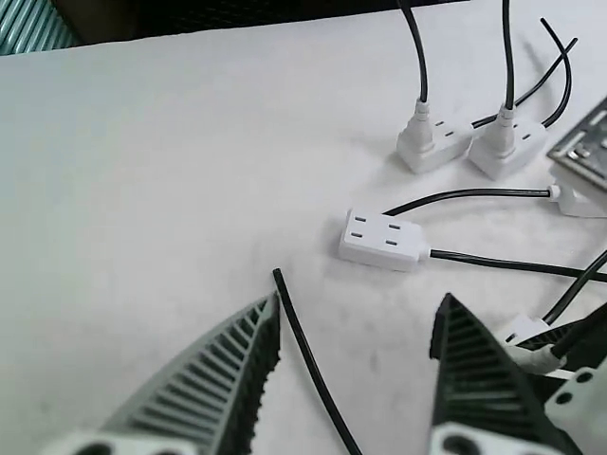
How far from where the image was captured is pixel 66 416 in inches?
8.86

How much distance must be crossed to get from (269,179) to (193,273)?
79mm

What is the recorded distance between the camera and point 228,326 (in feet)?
0.369

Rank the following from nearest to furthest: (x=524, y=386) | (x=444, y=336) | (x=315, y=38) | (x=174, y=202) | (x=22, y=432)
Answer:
(x=524, y=386) → (x=444, y=336) → (x=22, y=432) → (x=174, y=202) → (x=315, y=38)

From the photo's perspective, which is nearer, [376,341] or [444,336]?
[444,336]

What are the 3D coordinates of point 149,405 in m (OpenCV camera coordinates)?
(-0.029, 0.037, 0.087)

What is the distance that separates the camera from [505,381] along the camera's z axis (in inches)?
3.64

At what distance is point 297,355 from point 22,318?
16.2 centimetres

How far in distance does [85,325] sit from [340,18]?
29.2cm

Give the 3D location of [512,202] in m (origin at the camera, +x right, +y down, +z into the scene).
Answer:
(0.133, -0.012, 0.264)

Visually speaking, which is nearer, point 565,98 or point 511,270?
point 511,270

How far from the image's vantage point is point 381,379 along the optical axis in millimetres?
224

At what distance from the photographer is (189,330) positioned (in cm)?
24.2

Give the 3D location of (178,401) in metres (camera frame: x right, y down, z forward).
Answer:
(-0.024, 0.037, 0.089)

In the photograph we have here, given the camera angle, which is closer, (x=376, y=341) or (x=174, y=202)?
(x=376, y=341)

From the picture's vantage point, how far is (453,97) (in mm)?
309

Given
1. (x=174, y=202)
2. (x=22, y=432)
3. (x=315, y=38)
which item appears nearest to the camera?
(x=22, y=432)

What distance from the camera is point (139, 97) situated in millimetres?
331

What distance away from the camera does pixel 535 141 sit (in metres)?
0.269

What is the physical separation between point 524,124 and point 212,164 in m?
0.206

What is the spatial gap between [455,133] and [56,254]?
0.265 metres

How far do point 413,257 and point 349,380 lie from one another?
75mm

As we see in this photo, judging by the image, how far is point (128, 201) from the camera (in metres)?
0.285
